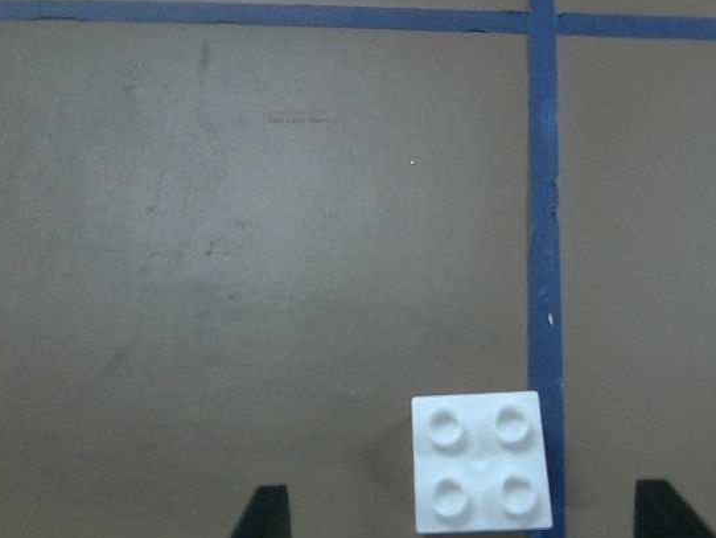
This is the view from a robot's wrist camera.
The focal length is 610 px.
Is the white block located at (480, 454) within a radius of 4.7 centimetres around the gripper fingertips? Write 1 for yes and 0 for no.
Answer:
1
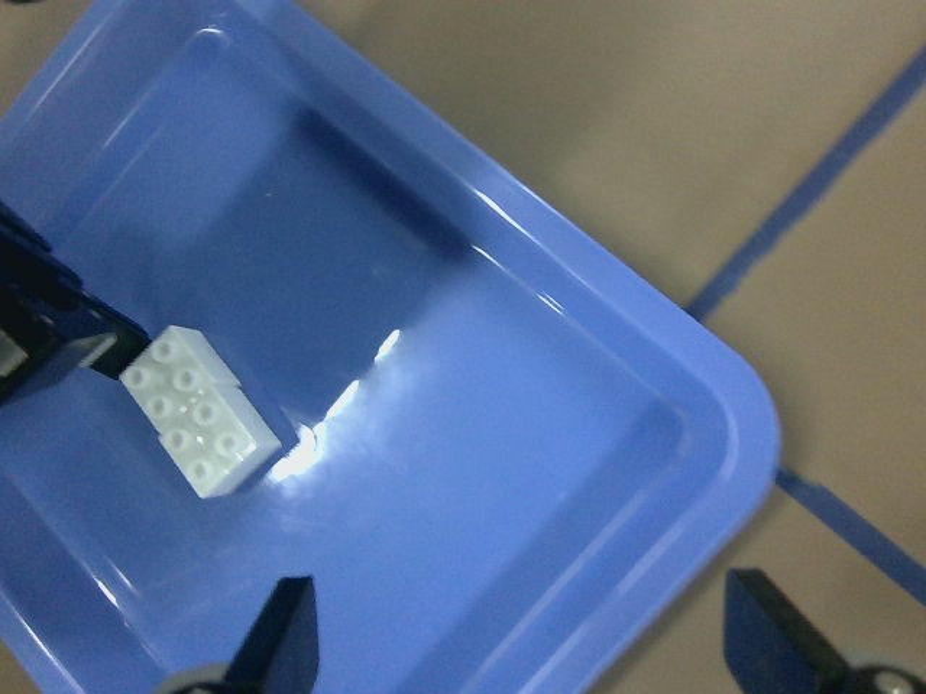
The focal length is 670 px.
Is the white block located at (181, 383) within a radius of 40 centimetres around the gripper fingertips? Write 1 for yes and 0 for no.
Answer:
1
